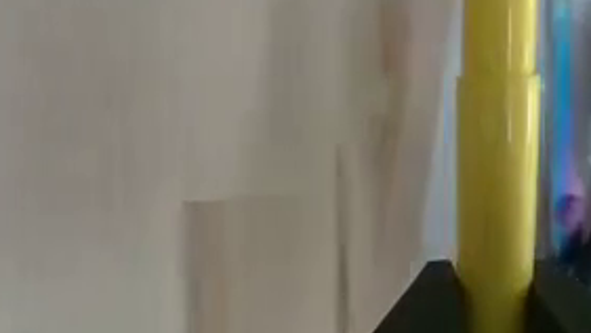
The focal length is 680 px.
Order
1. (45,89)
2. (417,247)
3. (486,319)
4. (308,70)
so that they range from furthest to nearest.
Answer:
1. (417,247)
2. (308,70)
3. (45,89)
4. (486,319)

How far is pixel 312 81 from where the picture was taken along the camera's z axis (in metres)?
0.189

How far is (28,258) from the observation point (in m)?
0.163

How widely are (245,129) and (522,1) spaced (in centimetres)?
10.2

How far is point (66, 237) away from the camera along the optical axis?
166mm

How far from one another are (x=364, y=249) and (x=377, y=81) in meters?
0.049

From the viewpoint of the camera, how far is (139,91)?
0.170m

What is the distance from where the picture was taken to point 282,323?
193 mm

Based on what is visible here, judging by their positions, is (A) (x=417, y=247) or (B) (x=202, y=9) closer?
(B) (x=202, y=9)

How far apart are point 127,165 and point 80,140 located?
1.1 centimetres

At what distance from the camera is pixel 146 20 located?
0.169m

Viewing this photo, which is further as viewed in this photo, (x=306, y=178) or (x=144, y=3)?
(x=306, y=178)

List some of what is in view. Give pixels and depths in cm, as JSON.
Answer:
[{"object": "barrel", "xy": [501, 258], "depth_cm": 9.2}]

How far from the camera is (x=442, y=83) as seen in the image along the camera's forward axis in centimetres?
20.9

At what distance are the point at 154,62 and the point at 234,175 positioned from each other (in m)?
0.034

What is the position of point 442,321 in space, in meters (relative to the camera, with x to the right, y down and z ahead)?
(0.018, 0.019, 0.080)

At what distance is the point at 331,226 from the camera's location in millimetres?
196

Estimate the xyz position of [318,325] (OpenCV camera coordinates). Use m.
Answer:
(0.007, 0.045, 0.198)
